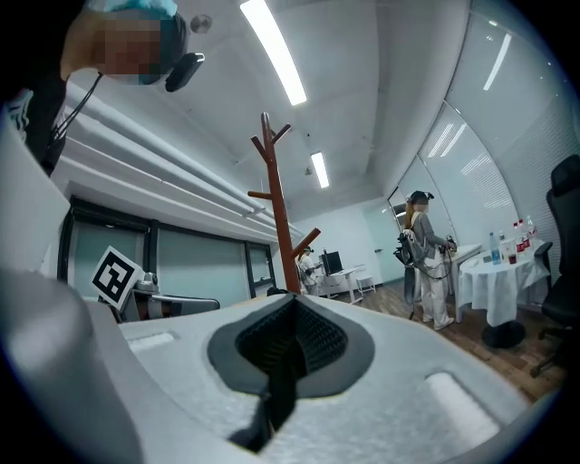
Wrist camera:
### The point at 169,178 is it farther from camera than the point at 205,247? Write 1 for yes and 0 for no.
0

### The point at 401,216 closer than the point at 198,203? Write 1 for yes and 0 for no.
0

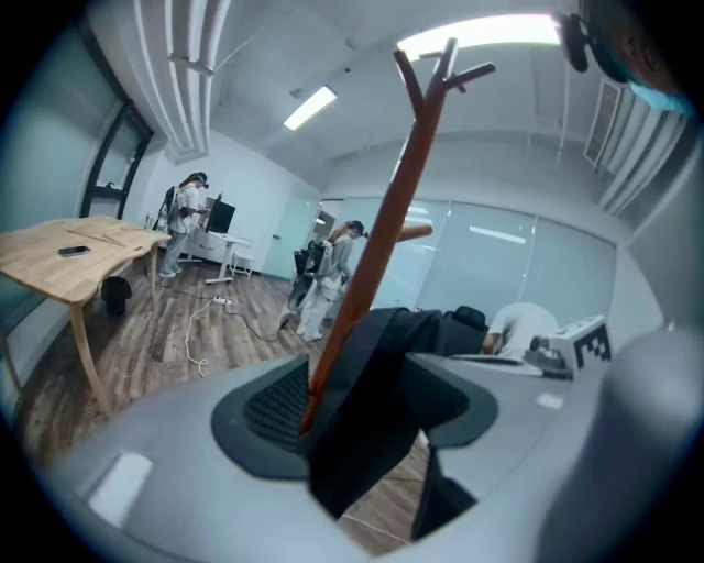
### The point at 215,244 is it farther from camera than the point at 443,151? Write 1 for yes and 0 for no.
1

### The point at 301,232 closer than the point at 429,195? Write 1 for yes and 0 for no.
0

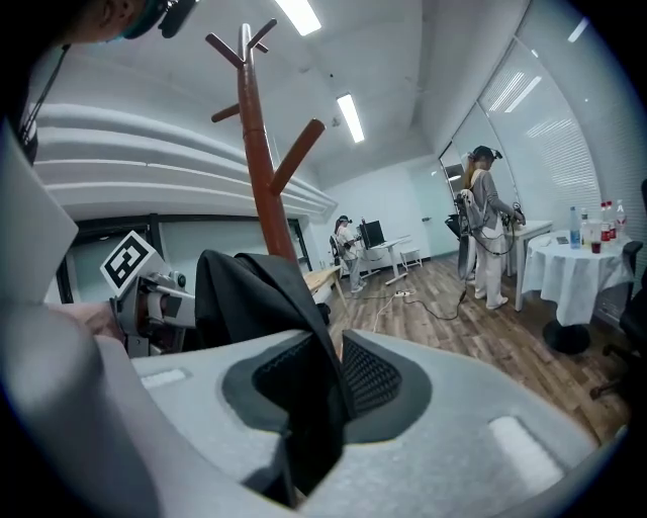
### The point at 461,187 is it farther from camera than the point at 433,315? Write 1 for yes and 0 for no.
1

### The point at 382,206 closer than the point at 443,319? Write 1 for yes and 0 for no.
0

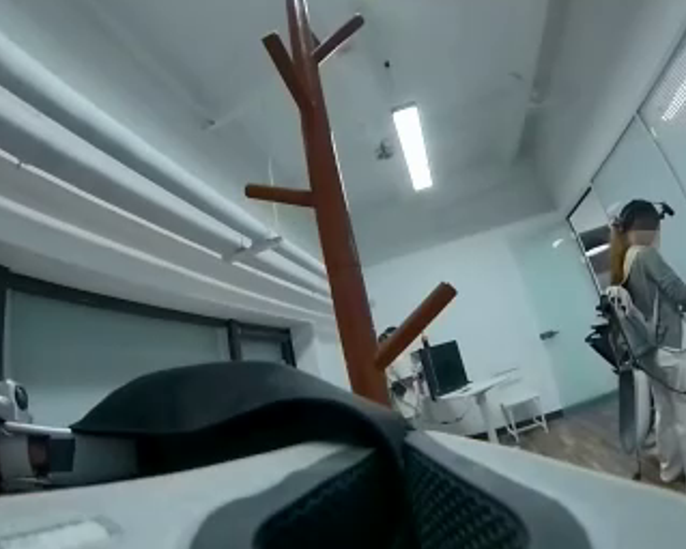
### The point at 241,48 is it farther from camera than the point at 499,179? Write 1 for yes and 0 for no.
0

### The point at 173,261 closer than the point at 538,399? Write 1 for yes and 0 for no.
1

